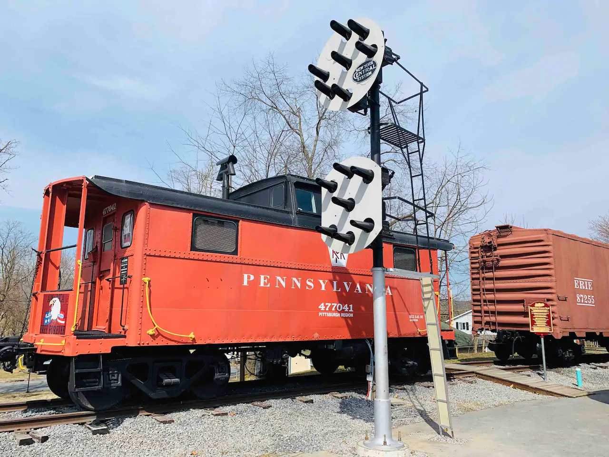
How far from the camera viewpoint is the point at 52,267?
283 inches

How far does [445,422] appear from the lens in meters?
5.93

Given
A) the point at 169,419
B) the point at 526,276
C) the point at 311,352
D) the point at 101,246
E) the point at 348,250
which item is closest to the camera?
the point at 348,250

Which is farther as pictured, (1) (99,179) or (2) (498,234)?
(2) (498,234)

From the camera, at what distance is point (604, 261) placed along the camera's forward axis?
1562 centimetres

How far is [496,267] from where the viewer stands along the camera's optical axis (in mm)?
14391

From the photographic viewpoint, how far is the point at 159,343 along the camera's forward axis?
6.57 metres

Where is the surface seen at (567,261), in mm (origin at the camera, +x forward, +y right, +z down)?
(13656, 7879, 977)

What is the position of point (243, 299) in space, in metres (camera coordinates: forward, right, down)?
(7.41, -0.99, 1.15)

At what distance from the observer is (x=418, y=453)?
502 cm

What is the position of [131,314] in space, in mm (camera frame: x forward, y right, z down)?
(6480, -2460, 1221)

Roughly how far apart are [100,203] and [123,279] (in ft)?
6.39

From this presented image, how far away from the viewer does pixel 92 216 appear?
852 centimetres

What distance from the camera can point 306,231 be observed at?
8.44m

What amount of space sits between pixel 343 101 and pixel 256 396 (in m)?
5.13

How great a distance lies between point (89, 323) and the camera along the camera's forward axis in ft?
25.6

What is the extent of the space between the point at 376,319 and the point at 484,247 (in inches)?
431

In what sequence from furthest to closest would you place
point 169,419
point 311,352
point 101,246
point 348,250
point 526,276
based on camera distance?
point 526,276
point 311,352
point 101,246
point 169,419
point 348,250

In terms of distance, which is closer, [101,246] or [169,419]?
[169,419]

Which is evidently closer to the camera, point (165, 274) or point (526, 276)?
point (165, 274)

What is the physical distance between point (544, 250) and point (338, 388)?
794 cm

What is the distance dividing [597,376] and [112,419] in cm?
1219

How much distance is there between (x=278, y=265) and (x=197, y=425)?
2866mm
